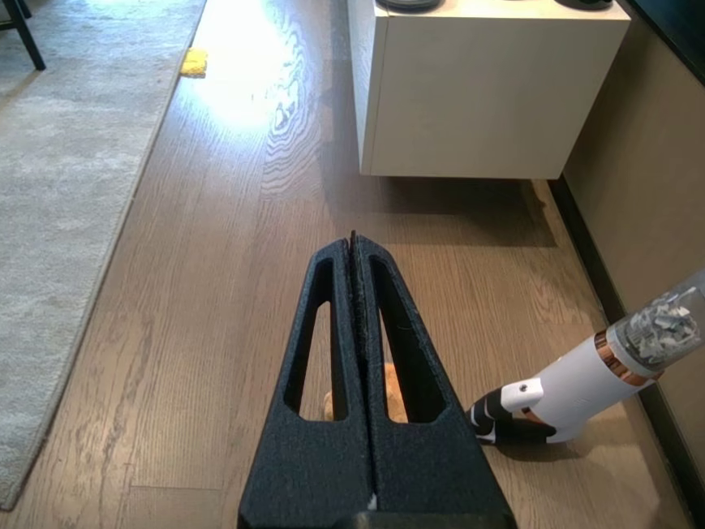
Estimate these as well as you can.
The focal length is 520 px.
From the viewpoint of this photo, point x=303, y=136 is 49.8 inches away.
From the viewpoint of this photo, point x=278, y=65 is 58.9 inches away.
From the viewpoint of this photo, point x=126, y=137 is 47.6 inches away.
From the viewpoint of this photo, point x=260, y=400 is 31.5 inches away.
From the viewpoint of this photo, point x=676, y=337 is 22.6 inches away.
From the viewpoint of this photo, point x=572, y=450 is 30.8 inches away.
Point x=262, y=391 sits 32.1 inches from the camera.
